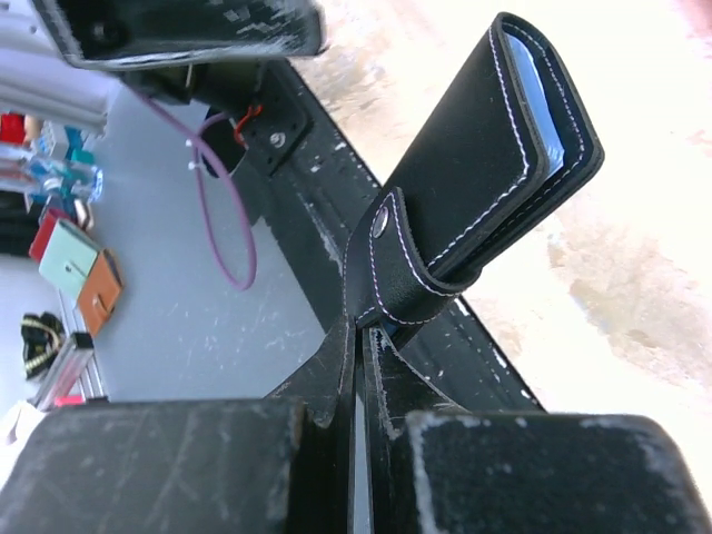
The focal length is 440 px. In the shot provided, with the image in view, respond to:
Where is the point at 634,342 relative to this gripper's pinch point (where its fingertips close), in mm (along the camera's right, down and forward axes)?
(146, 19, 83)

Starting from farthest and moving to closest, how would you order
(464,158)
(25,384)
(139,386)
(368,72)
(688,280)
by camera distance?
(25,384) > (139,386) > (368,72) > (688,280) > (464,158)

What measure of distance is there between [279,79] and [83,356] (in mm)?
509

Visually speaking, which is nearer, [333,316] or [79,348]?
[333,316]

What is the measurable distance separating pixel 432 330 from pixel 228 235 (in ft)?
0.814

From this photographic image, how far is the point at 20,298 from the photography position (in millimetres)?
2319

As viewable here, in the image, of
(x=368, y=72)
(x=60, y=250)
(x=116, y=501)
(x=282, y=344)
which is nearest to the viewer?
(x=116, y=501)

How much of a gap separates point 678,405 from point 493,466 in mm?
247

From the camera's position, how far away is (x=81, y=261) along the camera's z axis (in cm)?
62.3

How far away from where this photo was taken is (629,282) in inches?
9.23

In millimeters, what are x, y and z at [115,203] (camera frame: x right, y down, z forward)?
(-353, -100, 614)

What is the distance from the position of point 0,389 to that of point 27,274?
681mm

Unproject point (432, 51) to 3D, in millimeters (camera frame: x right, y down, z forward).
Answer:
(49, -161, 316)

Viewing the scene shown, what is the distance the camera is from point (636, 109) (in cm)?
23.5

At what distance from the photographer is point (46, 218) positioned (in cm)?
62.8

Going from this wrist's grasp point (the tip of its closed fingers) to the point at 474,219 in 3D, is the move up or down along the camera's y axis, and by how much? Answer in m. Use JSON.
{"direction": "up", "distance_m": 0.030}

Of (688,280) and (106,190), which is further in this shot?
(106,190)

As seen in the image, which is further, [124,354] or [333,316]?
[124,354]

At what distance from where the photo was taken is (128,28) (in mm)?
134

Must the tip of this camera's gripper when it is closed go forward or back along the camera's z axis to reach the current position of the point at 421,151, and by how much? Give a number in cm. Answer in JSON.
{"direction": "back", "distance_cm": 3.9}

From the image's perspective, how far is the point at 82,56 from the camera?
13.4cm

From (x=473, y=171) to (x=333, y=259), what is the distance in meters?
0.266

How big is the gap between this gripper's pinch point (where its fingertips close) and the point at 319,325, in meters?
0.220

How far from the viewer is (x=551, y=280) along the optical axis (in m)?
0.260

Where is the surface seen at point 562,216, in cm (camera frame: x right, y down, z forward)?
(11.7, -3.4, 25.7)

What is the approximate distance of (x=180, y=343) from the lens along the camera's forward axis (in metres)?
0.494

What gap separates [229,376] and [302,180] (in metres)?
0.206
